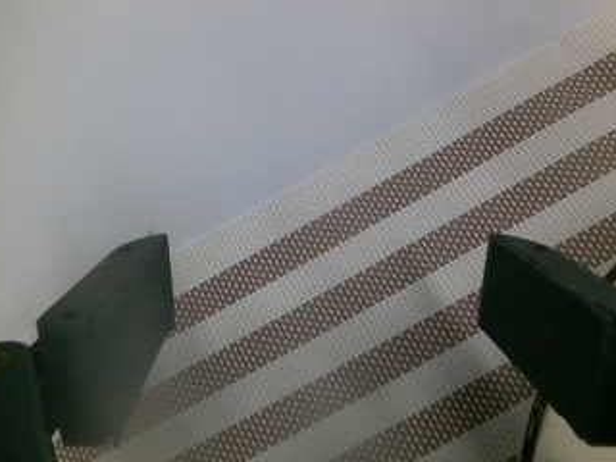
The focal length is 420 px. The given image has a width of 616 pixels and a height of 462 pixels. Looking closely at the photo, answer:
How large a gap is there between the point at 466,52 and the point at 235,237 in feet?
0.344

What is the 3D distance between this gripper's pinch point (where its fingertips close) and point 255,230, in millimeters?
40

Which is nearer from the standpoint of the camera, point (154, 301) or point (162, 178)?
point (154, 301)

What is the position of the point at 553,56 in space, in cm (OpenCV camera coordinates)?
(8.5, -6.1, 14.8)

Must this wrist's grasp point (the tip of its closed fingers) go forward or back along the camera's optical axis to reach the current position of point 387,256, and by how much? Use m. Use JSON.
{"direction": "forward", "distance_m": 0.026}

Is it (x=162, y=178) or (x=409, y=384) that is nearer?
(x=409, y=384)

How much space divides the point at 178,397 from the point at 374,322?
2.72 inches

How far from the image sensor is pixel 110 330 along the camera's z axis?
6.8 cm

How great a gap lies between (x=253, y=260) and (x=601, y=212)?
113 millimetres

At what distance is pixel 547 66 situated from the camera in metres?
0.147

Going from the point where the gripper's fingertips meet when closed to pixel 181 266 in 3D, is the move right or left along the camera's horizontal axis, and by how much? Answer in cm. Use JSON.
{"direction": "left", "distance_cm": 4.8}

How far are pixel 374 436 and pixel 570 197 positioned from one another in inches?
3.86

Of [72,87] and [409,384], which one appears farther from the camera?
[72,87]

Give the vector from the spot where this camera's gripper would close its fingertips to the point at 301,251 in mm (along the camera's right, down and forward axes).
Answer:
(-6, 0, 29)

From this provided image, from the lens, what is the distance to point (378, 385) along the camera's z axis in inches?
5.19

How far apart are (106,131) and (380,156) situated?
0.104 m

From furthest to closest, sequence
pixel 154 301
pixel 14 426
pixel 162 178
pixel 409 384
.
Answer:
pixel 162 178, pixel 409 384, pixel 154 301, pixel 14 426

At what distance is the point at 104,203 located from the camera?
0.152 metres

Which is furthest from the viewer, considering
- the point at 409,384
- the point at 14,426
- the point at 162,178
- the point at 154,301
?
the point at 162,178

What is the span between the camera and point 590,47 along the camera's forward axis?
0.482 feet

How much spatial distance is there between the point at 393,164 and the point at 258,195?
0.048 meters

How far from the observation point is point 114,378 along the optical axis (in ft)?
0.226

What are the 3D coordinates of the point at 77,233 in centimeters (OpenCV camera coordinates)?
(-8.5, 0.1, 15.0)

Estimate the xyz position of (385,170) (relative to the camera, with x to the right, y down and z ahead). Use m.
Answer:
(0.027, -0.021, 0.145)

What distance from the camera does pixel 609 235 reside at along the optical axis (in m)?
0.134

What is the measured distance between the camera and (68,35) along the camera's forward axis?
168 millimetres

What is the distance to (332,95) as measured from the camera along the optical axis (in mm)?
152
